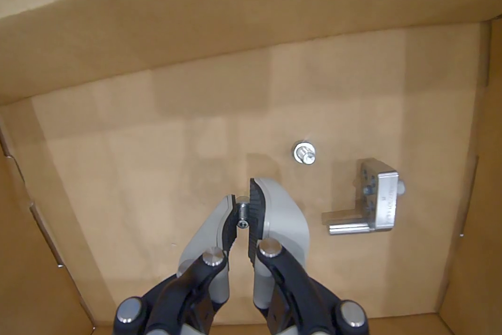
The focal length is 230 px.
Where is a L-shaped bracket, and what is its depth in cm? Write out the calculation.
Location: (374, 203)
Endpoints: (351, 233), (394, 169)
Span in pixels = √((394 − 351)² + (233 − 169)²) = 77 px
Real span ≈ 4.4 cm
Distance from the camera = focal length × real span / span in pixels = 230 × 4.4 / 77 = 13.1 cm
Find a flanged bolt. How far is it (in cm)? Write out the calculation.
Location: (305, 151)
Endpoints: (292, 153), (315, 153)
Span in pixels = 315 − 292 = 23 px
Real span ≈ 1.2 cm
Distance from the camera = focal length × real span / span in pixels = 230 × 1.2 / 23 = 12.0 cm
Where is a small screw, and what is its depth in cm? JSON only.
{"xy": [243, 216], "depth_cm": 12.2}
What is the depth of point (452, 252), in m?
0.151
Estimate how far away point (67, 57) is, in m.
0.097
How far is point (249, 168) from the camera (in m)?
0.140
